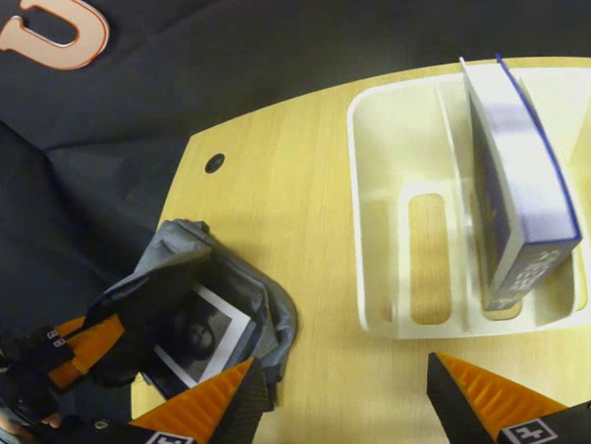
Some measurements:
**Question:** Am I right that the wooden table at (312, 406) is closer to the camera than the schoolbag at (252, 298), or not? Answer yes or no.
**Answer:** Yes.

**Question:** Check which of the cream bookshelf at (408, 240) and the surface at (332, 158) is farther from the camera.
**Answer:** The surface at (332, 158).

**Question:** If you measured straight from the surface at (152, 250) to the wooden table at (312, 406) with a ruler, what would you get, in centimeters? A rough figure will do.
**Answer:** About 40 centimeters.

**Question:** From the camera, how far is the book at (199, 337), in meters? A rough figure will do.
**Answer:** About 0.40 meters.

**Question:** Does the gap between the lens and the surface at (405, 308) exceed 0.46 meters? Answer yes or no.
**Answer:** No.

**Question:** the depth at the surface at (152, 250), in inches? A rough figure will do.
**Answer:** About 21 inches.

